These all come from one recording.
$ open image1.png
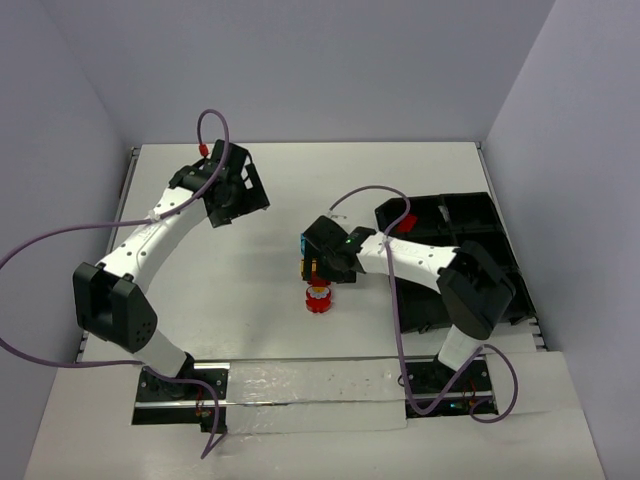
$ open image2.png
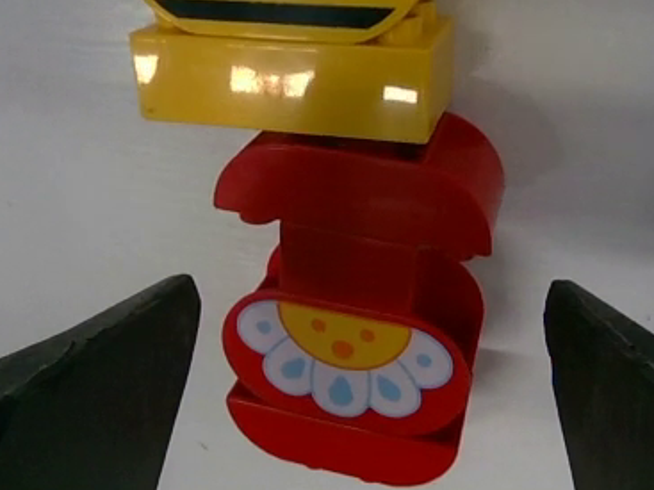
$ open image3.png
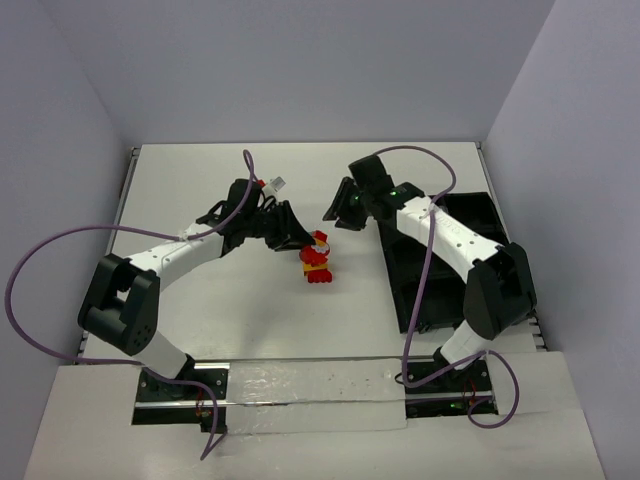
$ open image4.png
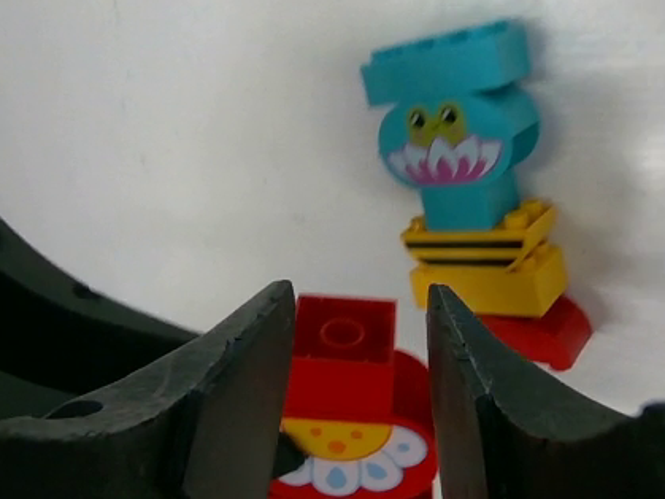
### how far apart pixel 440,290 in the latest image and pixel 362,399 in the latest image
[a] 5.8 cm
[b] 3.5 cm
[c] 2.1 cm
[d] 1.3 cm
[a] 5.8 cm

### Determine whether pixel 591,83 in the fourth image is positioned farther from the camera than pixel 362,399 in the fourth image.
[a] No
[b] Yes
[b] Yes

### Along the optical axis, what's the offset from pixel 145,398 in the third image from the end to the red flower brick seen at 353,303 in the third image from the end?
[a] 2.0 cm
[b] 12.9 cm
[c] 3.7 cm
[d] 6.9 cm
[c] 3.7 cm

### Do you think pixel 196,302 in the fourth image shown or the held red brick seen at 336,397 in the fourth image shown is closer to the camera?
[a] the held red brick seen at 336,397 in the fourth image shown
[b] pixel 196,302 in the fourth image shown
[a] the held red brick seen at 336,397 in the fourth image shown

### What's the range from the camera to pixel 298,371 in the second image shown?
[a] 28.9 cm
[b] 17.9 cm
[b] 17.9 cm

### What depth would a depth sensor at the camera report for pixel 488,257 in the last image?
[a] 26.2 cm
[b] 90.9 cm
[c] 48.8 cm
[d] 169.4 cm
[a] 26.2 cm

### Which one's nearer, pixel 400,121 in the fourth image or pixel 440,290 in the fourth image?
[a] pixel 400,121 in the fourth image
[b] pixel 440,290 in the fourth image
[b] pixel 440,290 in the fourth image

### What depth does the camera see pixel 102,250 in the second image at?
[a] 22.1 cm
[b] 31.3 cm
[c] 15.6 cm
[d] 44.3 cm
[a] 22.1 cm

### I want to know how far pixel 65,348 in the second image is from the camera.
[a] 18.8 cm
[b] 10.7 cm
[b] 10.7 cm

